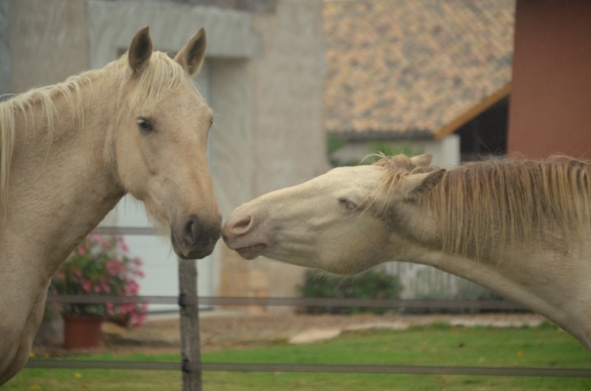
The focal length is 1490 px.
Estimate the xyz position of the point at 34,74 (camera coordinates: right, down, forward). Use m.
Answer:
(-2.70, -1.25, 15.41)

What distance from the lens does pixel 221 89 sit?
63.9ft

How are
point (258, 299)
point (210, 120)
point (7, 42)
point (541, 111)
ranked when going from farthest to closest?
1. point (7, 42)
2. point (541, 111)
3. point (258, 299)
4. point (210, 120)

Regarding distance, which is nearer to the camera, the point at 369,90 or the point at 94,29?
the point at 94,29

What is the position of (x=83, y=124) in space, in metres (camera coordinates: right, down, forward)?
(-0.95, -0.32, 6.68)

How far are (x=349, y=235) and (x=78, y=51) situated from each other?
10.0m

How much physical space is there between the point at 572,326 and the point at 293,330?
32.9 feet

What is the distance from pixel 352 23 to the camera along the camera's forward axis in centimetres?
4231

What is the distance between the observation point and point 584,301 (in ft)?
20.2

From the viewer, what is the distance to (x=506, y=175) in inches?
252

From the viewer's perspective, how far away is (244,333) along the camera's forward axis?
51.4ft

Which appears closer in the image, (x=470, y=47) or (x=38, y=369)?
(x=38, y=369)

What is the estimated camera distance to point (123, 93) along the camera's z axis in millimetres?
6637

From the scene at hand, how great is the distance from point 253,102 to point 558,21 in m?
8.41

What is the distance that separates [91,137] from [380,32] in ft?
112

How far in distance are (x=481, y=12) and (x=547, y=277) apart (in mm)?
35771

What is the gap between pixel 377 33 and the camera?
132 feet

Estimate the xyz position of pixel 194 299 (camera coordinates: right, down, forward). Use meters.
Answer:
(-0.63, 0.64, 9.27)

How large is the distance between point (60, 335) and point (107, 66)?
818cm

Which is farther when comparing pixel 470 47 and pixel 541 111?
pixel 470 47

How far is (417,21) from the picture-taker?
40.9m

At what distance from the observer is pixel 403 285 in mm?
19953

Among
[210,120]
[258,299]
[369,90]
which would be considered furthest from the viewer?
[369,90]
